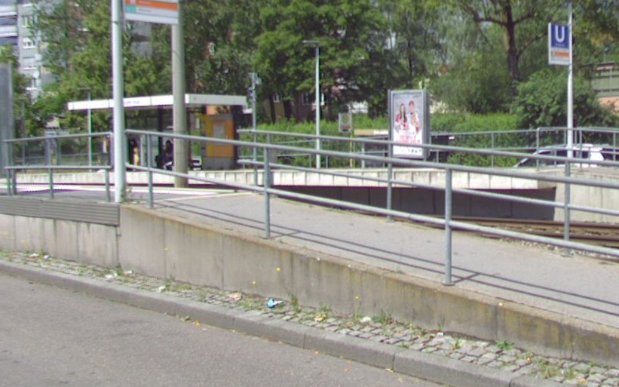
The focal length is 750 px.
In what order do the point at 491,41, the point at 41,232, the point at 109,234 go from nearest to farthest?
1. the point at 109,234
2. the point at 41,232
3. the point at 491,41

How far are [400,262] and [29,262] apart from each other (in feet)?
22.3

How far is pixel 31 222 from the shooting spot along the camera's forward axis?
1213 cm

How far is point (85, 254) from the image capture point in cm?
1062

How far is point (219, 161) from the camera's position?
29005 millimetres

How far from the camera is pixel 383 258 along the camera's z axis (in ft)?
21.9

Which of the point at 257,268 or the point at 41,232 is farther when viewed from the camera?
the point at 41,232

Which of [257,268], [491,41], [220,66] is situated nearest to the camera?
[257,268]

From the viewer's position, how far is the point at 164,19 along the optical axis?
33.6 feet

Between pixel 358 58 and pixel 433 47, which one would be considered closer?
pixel 358 58

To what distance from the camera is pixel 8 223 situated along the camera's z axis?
1289 cm

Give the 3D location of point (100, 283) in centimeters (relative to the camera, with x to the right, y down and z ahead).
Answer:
(-232, 98, 919)

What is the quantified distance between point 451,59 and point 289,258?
166ft

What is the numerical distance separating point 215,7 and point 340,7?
28.5 feet

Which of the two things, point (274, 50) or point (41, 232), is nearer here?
point (41, 232)

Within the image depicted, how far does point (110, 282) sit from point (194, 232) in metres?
1.39

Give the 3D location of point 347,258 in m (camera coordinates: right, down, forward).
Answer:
(0.35, 0.55, 6.67)

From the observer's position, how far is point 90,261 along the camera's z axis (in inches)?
416

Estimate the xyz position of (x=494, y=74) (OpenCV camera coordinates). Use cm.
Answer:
(1141, -711, 4495)

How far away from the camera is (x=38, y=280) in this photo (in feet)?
33.6

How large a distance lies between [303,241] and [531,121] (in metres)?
23.5

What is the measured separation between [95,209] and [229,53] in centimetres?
4230

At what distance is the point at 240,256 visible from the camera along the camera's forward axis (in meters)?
7.72
